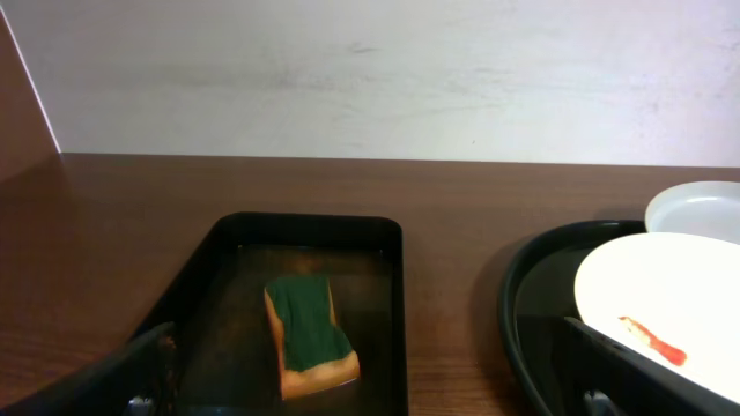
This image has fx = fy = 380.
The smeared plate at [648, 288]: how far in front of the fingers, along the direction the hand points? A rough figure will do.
approx. 21cm

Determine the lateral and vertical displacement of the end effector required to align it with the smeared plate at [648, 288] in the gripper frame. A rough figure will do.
right by 25cm / down by 14cm

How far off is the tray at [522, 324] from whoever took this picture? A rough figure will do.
approx. 32cm

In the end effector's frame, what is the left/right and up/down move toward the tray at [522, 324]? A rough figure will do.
right by 13cm / down by 15cm

